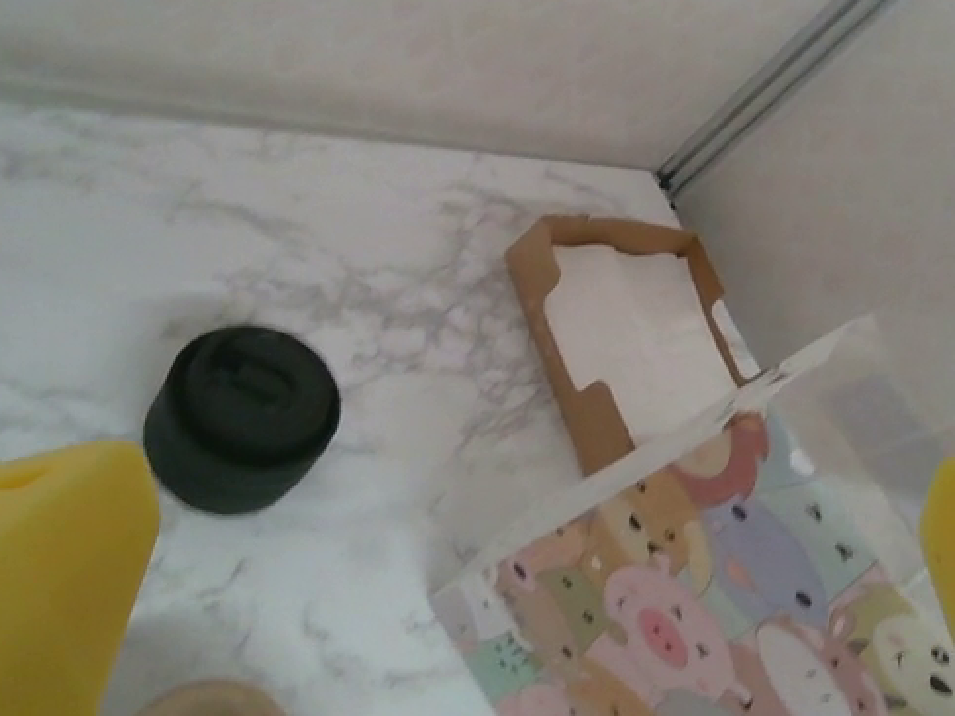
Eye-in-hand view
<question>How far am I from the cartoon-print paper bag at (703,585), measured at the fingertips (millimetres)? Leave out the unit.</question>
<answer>239</answer>
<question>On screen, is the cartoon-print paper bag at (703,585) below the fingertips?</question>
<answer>yes</answer>
